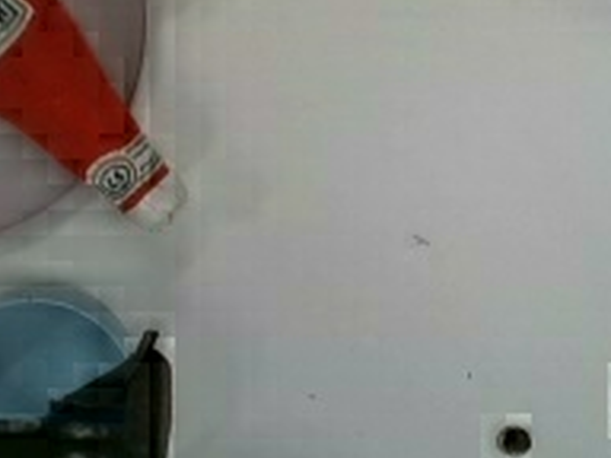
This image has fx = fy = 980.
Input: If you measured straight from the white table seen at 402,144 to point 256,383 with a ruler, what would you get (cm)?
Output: roughly 15.1 cm
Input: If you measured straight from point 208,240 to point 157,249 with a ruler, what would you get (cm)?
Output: roughly 2.8 cm
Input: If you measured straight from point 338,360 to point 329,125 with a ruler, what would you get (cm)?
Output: roughly 12.7 cm
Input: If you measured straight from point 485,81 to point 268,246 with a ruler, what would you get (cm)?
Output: roughly 14.9 cm
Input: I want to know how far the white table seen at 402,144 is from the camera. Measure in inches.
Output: Looks like 21.3 in.
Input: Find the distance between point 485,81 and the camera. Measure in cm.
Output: Somewhere near 54.8 cm.
